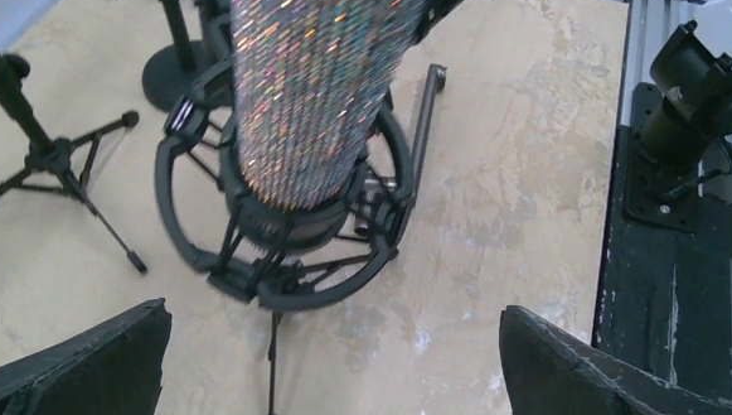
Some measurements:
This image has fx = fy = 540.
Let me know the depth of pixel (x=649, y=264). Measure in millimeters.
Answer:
505 millimeters
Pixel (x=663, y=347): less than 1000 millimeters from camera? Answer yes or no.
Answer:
yes
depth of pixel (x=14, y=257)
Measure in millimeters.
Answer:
486 millimeters
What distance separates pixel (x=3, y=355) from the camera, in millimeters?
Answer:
435 millimeters
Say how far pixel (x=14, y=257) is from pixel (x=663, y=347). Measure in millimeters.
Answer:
580 millimeters
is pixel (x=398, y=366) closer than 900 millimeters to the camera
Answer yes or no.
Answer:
yes
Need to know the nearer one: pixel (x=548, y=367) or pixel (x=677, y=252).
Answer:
pixel (x=548, y=367)
